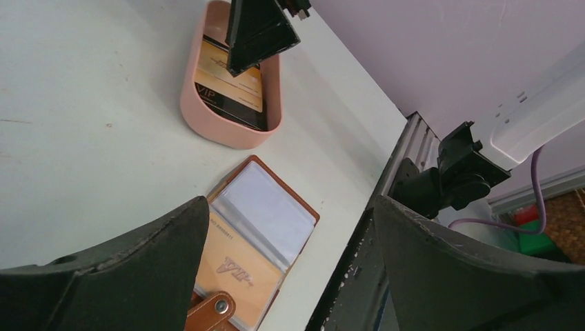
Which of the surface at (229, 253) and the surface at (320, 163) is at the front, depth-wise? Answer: the surface at (229, 253)
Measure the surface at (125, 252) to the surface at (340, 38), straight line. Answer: about 71.2 cm
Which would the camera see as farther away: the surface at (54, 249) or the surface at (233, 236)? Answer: the surface at (233, 236)
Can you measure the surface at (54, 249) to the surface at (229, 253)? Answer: about 11.7 cm
